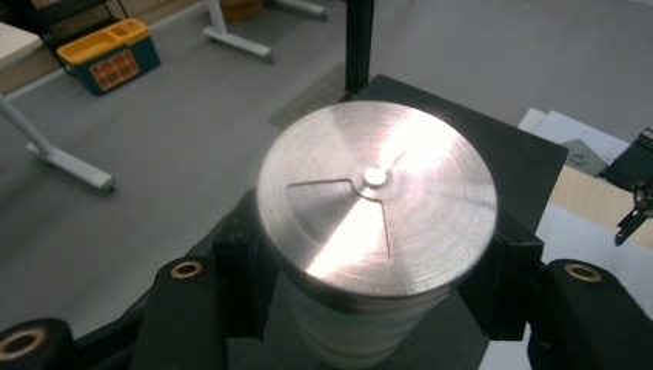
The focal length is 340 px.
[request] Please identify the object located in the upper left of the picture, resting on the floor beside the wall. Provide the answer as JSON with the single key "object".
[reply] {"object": "storage box"}
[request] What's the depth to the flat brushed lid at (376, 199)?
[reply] Measured from the camera, the flat brushed lid at (376, 199) is 75 mm away.
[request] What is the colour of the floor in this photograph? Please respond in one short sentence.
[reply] The floor is grey.
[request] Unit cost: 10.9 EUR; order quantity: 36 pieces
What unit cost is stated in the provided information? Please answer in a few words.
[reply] 10.9 EUR
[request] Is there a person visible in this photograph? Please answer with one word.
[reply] No
